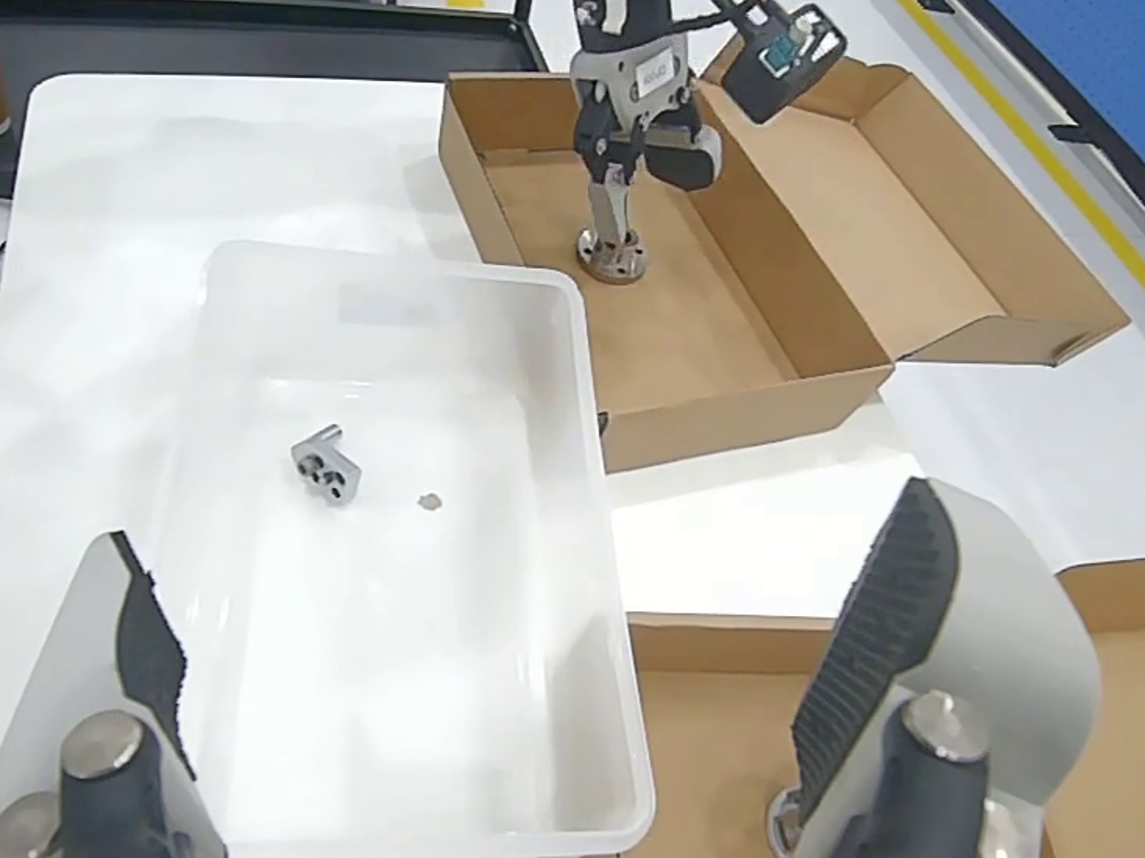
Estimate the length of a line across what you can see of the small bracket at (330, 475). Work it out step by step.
Actual size ≈ 4.4 cm
Opposite edges: (312, 436), (344, 504)
Apparent size = √((344 - 312)² + (504 - 436)²) = 75 px
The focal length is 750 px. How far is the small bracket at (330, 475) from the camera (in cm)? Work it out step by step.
Distance from the camera = focal length × actual size / apparent size = 750 × 4.4 / 75 = 44.0 cm
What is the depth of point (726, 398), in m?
0.445
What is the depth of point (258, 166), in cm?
53.8
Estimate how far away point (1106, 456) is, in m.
1.509
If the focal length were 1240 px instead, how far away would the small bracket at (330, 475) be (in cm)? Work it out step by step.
Distance from the camera = focal length × actual size / apparent size = 1240 × 4.4 / 75 = 72.7 cm
